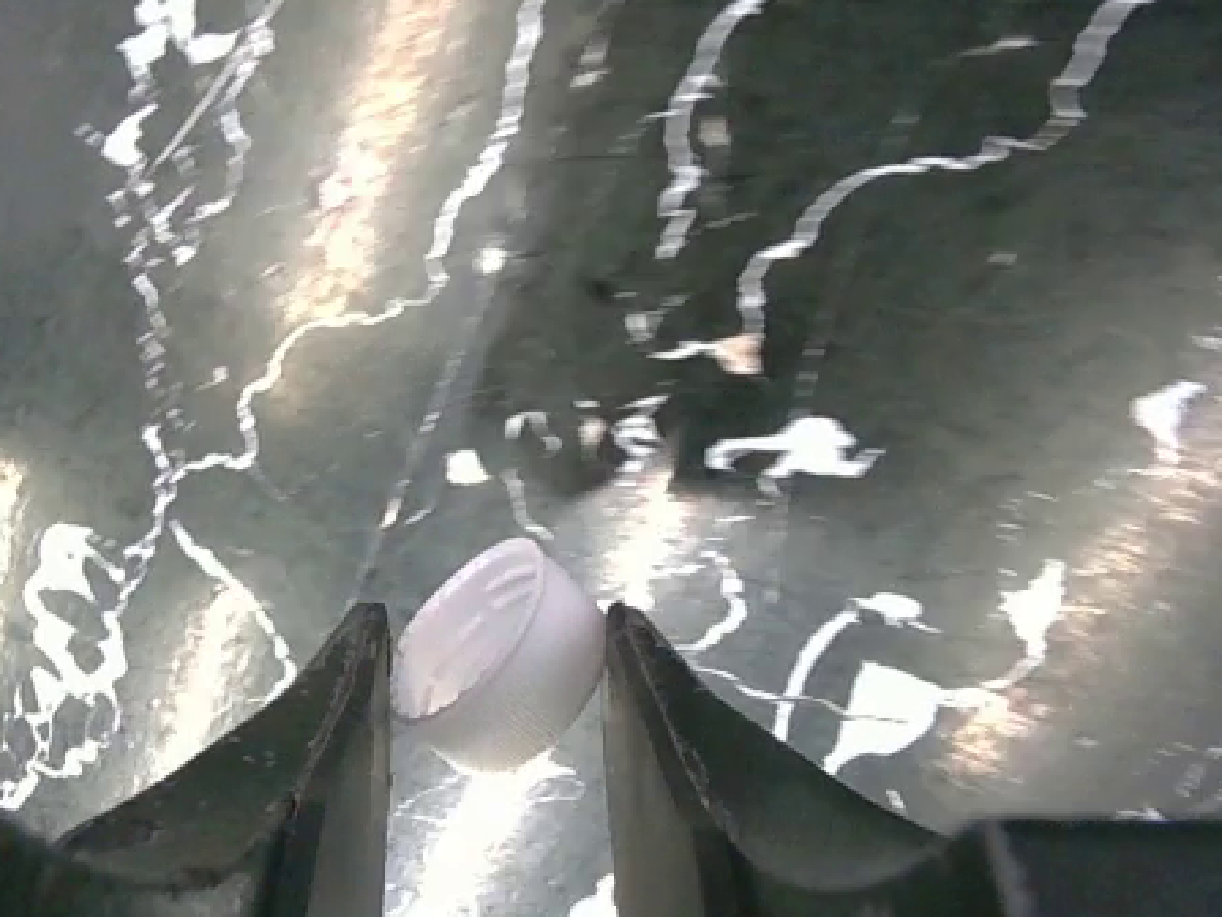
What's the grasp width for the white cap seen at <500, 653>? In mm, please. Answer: 28 mm.
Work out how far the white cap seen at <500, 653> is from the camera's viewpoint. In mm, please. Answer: 132 mm.
